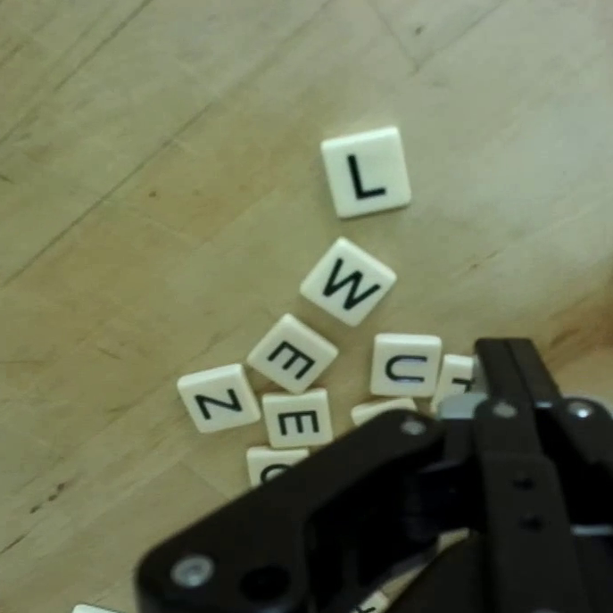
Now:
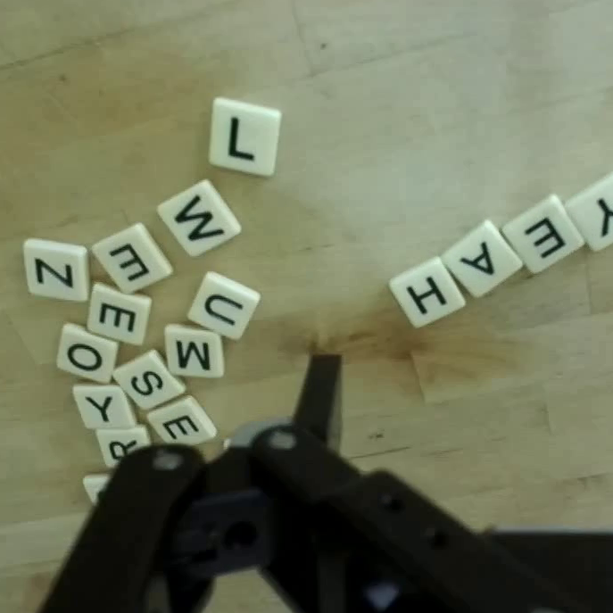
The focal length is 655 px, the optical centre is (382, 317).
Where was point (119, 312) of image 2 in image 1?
[298, 417]
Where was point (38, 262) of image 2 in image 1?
[199, 398]
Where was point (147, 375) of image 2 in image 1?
hidden
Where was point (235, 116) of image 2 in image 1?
[350, 153]
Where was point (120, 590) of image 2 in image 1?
on the gripper
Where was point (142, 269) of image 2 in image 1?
[307, 362]
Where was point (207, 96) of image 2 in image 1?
[310, 145]
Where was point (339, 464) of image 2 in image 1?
on the gripper
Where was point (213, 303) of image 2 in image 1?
[394, 367]
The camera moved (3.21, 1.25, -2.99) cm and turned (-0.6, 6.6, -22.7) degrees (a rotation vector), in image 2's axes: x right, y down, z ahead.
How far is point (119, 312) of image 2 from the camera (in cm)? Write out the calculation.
Same point in image 1: (298, 417)
Lens distortion: small
Without the rotation = (298, 417) rotated by (0.6, -6.6, 22.7) degrees = (190, 356)
Disparity in x = 190 - 119 = 71 px
Pixels from centre = 190 - 382 = -192 px
Depth = (focal length * move right - pixels from centre * move ahead) / disparity = (655 * 3.21 - (-192) * (-2.99)) / 71 = (2102.55 - 574.08) / 71 = 1528.47 / 71 = 21.5 cm
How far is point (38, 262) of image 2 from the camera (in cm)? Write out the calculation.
Same point in image 1: (199, 398)
Lens distortion: small
Without the rotation = (199, 398) rotated by (0.6, -6.6, 22.7) degrees = (100, 299)
Disparity in x = 100 - 38 = 62 px
Pixels from centre = 100 - 382 = -282 px
Depth = (focal length * move right - pixels from centre * move ahead) / disparity = (655 * 3.21 - (-282) * (-2.99)) / 62 = (2102.55 - 843.18) / 62 = 1259.37 / 62 = 20.3 cm
